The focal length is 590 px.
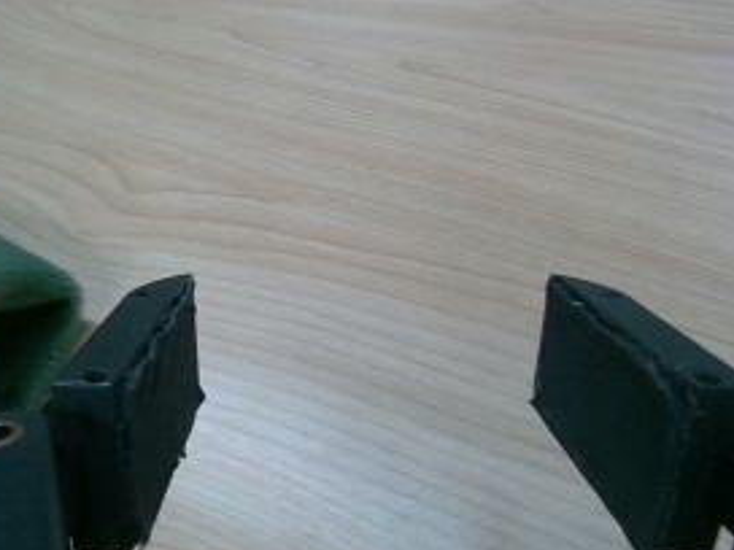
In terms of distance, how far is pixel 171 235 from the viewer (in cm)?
20.8

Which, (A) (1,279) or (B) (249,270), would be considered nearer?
(A) (1,279)

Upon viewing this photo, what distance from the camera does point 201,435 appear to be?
0.161m

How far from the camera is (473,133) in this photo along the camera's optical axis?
0.228m

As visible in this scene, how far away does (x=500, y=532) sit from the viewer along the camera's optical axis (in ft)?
0.463

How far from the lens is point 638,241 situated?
0.191 m

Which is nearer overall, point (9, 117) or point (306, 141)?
point (306, 141)

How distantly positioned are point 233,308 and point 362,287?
0.042 meters

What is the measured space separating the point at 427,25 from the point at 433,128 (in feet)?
0.241

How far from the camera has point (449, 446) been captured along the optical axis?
15.5 centimetres

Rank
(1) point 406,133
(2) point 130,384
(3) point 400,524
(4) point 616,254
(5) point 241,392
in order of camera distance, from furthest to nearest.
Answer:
(1) point 406,133 → (4) point 616,254 → (5) point 241,392 → (3) point 400,524 → (2) point 130,384

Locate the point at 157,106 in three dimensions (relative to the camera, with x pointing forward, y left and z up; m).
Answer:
(0.257, 0.094, 0.076)

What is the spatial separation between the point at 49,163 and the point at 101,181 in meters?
0.031

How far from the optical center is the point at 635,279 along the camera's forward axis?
18.2 centimetres

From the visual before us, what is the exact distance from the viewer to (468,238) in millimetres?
196

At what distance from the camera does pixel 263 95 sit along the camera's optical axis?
0.254 m

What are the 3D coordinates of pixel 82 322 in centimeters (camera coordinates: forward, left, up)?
(18.7, 9.4, -1.6)

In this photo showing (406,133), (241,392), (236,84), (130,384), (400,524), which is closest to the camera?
(130,384)

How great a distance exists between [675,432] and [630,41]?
0.229 meters

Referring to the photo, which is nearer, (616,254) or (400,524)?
(400,524)

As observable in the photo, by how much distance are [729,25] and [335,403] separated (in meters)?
0.230

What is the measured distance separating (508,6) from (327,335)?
19.2cm

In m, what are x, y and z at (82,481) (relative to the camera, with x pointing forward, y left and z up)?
(0.067, 0.034, -0.025)
